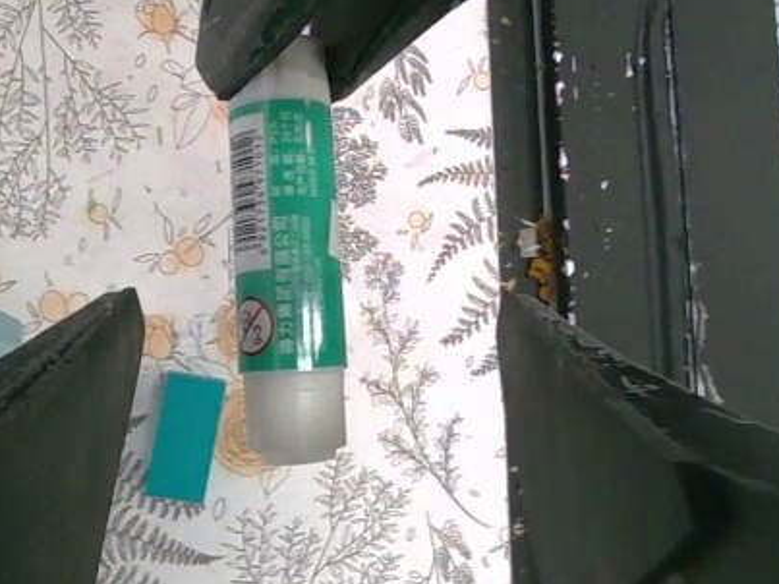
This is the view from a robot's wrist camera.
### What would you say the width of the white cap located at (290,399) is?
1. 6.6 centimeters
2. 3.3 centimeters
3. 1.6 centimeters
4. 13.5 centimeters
3.

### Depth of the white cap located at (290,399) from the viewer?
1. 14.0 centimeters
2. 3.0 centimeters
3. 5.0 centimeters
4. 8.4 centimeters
1.

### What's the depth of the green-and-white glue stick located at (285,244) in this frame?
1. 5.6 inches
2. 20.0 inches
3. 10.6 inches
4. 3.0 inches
1.

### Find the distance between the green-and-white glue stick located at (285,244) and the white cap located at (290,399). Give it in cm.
2.6 centimeters

